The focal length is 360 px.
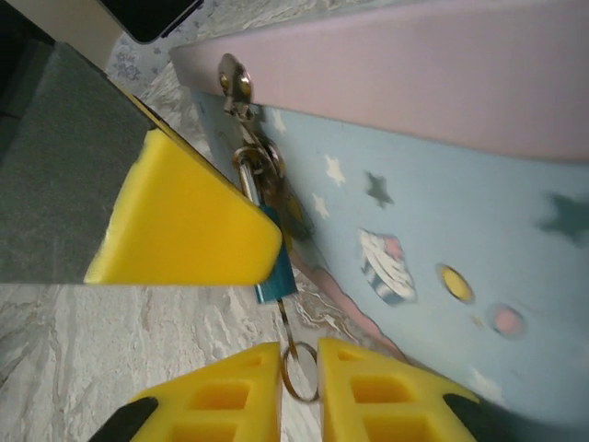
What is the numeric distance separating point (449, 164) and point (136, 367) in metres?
0.27

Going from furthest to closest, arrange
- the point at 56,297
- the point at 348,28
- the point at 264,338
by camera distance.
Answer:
the point at 56,297 > the point at 264,338 > the point at 348,28

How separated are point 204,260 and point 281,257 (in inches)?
0.78

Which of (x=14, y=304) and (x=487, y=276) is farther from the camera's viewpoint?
(x=14, y=304)

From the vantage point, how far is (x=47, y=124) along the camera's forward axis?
7.4cm

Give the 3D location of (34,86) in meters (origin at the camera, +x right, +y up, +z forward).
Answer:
(-0.055, 0.029, 0.075)

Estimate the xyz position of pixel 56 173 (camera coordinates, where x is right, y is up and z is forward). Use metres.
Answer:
(-0.049, 0.010, 0.073)

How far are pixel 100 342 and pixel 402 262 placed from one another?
30.2 centimetres

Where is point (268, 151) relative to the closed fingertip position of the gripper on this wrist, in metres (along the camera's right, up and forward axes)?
(-0.008, 0.054, 0.002)

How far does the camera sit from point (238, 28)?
495 mm

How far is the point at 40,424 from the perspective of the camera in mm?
279

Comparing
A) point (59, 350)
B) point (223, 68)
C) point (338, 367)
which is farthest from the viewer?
point (59, 350)

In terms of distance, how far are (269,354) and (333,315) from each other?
0.367 feet

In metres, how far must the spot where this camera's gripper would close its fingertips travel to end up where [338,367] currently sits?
0.02

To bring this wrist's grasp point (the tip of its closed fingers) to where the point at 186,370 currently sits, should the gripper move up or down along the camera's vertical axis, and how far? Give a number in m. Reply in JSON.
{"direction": "down", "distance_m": 0.058}

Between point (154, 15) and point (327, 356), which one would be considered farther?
point (154, 15)

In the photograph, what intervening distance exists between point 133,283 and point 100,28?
0.10 m

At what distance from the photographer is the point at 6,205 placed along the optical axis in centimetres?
7.2

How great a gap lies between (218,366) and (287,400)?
118 millimetres

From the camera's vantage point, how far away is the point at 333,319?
0.615 feet

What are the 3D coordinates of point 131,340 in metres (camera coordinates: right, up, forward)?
(-0.125, -0.090, 0.270)

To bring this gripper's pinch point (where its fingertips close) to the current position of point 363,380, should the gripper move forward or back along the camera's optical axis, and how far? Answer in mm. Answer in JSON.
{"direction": "back", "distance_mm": 22}

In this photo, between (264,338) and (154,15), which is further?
(264,338)

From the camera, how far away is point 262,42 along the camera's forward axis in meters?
0.07

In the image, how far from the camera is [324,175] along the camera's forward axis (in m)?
0.08

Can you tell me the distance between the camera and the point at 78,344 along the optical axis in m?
0.31

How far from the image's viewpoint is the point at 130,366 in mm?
256
